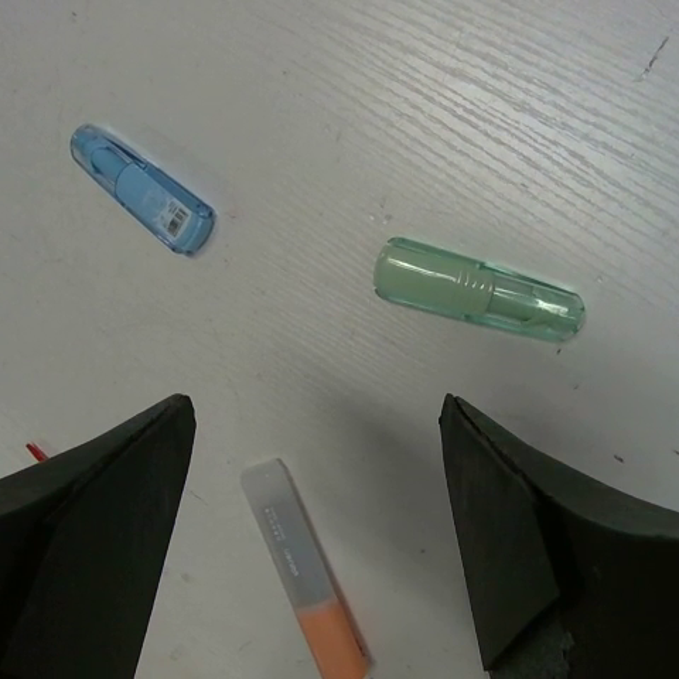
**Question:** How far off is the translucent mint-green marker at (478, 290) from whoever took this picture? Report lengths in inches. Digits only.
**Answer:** 9

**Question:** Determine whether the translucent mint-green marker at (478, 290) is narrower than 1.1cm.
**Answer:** no

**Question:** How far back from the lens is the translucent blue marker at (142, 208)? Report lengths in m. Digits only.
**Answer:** 0.26

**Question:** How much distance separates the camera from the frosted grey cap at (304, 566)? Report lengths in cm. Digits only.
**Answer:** 27

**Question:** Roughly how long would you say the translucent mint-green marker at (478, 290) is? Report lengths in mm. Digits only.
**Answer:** 86

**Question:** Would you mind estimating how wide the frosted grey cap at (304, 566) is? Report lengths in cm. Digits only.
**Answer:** 2

